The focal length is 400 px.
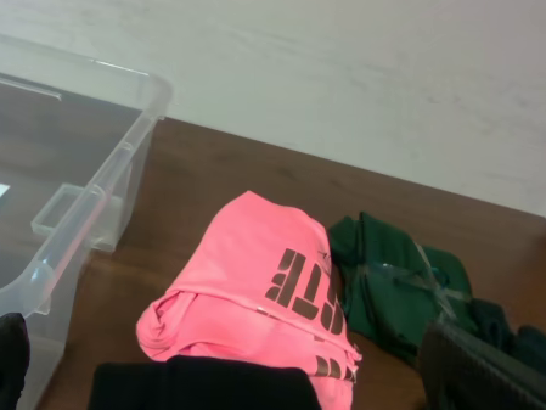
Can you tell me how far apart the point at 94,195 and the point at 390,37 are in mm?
478

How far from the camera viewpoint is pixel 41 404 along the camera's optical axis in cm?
21.9

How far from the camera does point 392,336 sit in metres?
0.307

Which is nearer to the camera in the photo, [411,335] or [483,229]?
[411,335]

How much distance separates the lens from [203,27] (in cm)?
51.7

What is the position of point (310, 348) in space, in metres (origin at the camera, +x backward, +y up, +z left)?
(-0.279, -0.100, -0.025)

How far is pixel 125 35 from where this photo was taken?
0.519 meters

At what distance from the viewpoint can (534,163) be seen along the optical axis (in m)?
0.630

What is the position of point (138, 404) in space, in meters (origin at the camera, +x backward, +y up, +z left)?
(-0.195, -0.103, 0.069)

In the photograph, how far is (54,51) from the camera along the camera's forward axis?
31.6 cm

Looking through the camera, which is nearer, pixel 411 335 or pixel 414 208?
pixel 411 335

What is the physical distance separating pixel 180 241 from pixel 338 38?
0.351 meters

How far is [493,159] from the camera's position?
63.0 cm

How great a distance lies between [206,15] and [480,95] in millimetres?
391

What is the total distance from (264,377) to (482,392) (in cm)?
17.5

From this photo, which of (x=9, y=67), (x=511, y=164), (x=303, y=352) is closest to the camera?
(x=303, y=352)

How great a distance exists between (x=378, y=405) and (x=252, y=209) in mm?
192

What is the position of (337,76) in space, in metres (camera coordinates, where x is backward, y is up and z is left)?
(-0.565, 0.180, -0.088)

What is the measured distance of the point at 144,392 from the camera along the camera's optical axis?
0.661 feet

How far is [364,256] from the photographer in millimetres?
375

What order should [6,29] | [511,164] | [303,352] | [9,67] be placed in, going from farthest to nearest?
[511,164], [6,29], [9,67], [303,352]

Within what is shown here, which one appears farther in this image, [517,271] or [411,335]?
[517,271]

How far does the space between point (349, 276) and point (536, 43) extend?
417 mm
